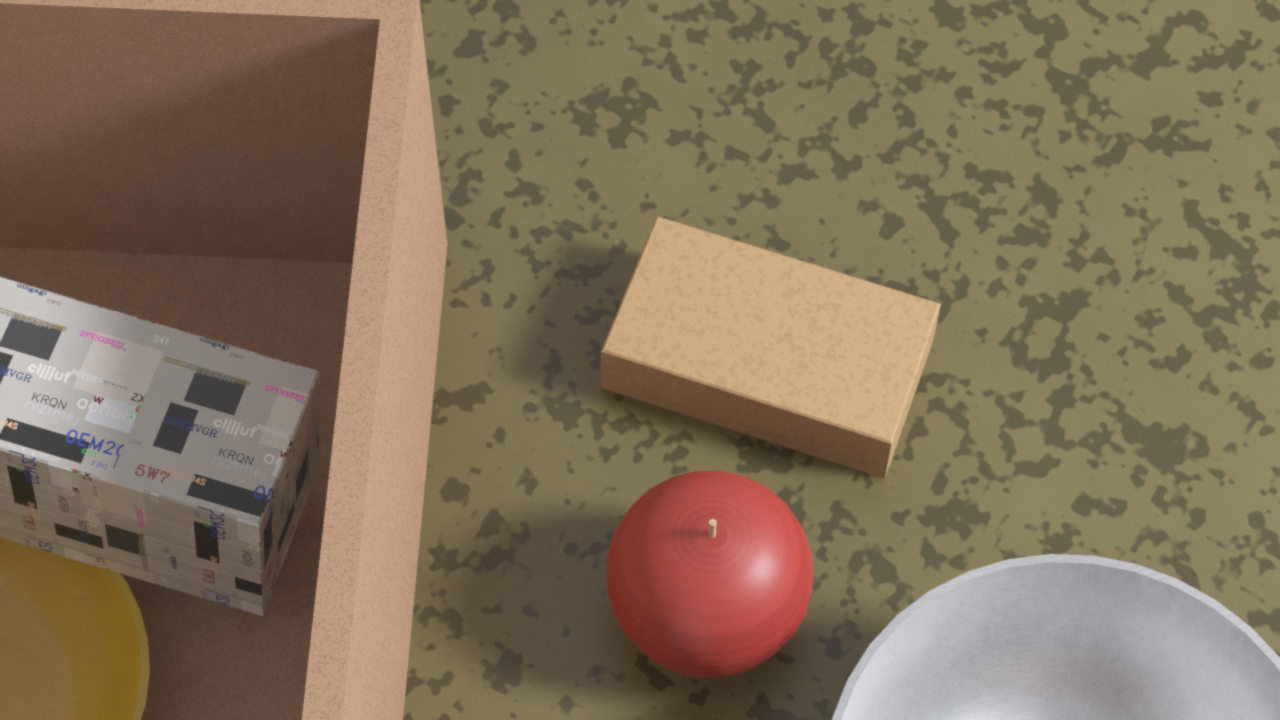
Which has the larger depth value, the point at (185, 88) or the point at (551, 45)?
=> point at (551, 45)
what's the real distance the point at (876, 339) to the point at (185, 88)
In m, please. Digits only.
=> 0.270
Depth reading at the box at (769, 346)? In m, please. Digits only.
=> 1.027
Estimate the camera's range to the point at (722, 320). In m, please. Digits only.
=> 1.032
What distance is the point at (876, 339) from the camera at? In m, please. Digits only.
=> 1.028
Depth to the point at (159, 411), please. In m, please. Digits only.
=> 0.932
what is distance of the point at (816, 378) to the camera
In m, please. Digits only.
=> 1.021
What's the camera depth reading for the point at (2, 710)? In m, please. Digits only.
=> 0.985
